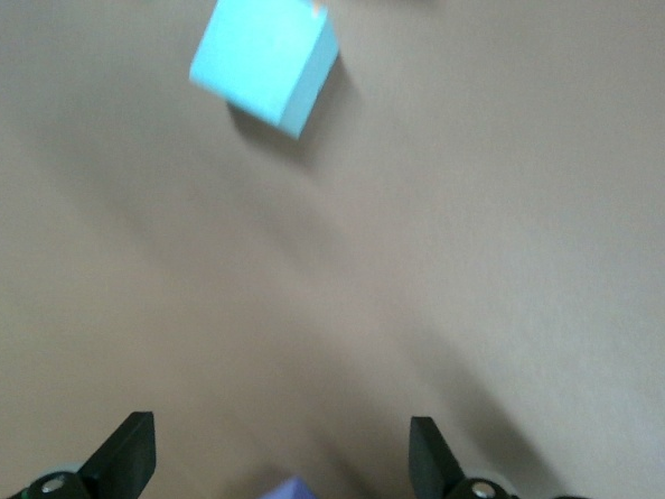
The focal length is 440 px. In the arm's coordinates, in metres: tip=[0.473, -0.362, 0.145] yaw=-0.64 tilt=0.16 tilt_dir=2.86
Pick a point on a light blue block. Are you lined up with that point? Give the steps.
Light blue block: at (265, 56)
Where the gripper would land: (327, 329)
Offset right in the picture ≈ -0.023 m
Offset up in the picture ≈ 0.168 m
Picture right, in the arm's axes = (cos(yaw), sin(yaw)) = (cos(-0.64), sin(-0.64)) = (0.802, -0.597)
Picture up, in the arm's axes = (-sin(yaw), cos(yaw)) = (0.597, 0.802)
Move = offset right × picture right + offset up × picture up = -0.023 × (0.802, -0.597) + 0.168 × (0.597, 0.802) = (0.082, 0.148) m
New position = tip + move = (0.473, -0.362) + (0.082, 0.148) = (0.555, -0.214) m
Distance to move = √(0.082² + 0.148²) = 0.169 m
Lined up (within 0.02 m)? 0.169 ≥ 0.02, so no
